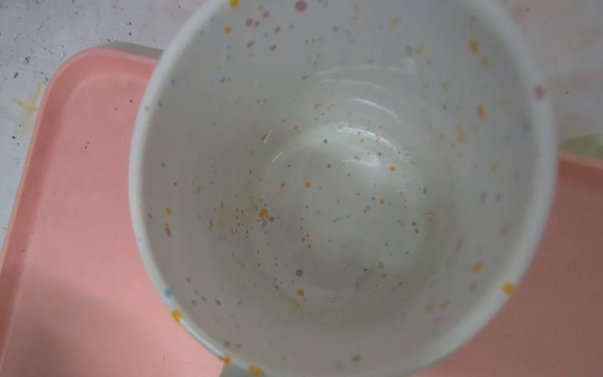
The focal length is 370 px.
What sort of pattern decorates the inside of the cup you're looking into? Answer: It has scattered speckles in colours such as yellow-orange, pink and blue.
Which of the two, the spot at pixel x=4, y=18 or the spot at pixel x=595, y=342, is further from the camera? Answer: the spot at pixel x=4, y=18
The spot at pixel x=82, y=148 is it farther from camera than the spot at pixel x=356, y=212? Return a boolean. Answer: true
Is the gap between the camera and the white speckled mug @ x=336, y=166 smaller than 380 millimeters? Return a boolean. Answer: true
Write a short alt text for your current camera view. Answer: A close view down into a white cup with colourful speckles, above a pink tray.
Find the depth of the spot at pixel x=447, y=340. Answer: 72 millimeters
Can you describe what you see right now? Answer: I'm looking down into an empty-looking white cup dotted with coloured specks, with a pink tray beneath it on a pale, marked surface.
